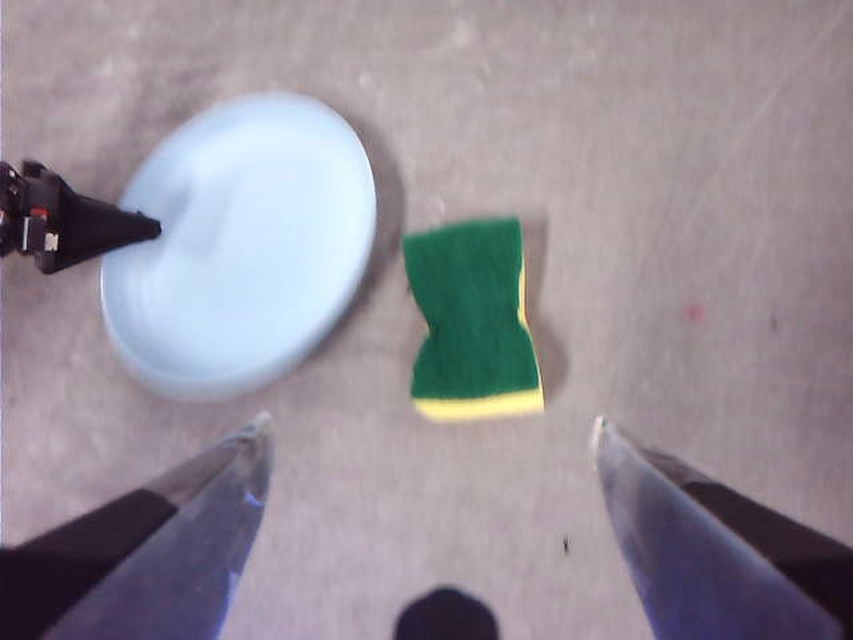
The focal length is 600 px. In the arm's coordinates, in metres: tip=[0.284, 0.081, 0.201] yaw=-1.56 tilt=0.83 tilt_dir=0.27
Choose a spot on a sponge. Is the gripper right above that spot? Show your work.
Sponge: at (475, 367)
Spot straight below the gripper: (535, 521)
Gap right in the picture ≈ -0.022 m
Gap up in the picture ≈ 0.069 m
Picture right, in the arm's axes = (cos(yaw), sin(yaw)) = (cos(-1.56), sin(-1.56)) = (0.011, -1.000)
Picture up, in the arm's axes = (-sin(yaw), cos(yaw)) = (1.000, 0.011)
Move = gap right * picture right + gap up * picture up = -0.022 * (0.011, -1.000) + 0.069 * (1.000, 0.011) = (0.069, 0.023) m
Target = tip + move = (0.284, 0.081) + (0.069, 0.023) = (0.353, 0.104) m
Length of the move = sqrt(0.069^2 + 0.023^2) = 0.073 m
Lined up (within 0.02 m)? 0.073 >= 0.02, so no
